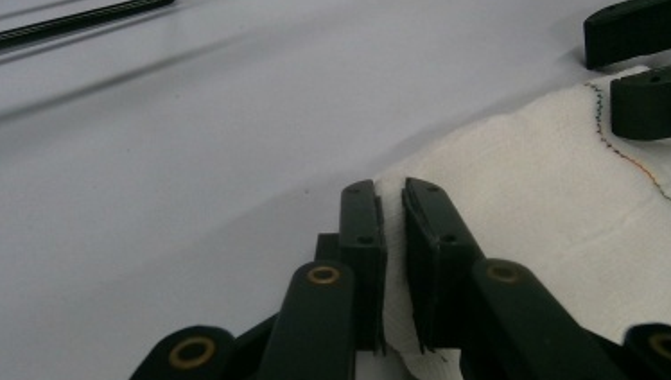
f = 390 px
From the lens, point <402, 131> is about 0.136 m away.
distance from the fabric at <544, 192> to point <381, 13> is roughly 0.099 m
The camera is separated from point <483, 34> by 0.169 m.
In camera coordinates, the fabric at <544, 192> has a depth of 0.118 m.
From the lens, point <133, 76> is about 0.128 m away.
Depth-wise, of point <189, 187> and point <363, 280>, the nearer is point <363, 280>.
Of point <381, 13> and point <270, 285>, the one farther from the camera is point <381, 13>.
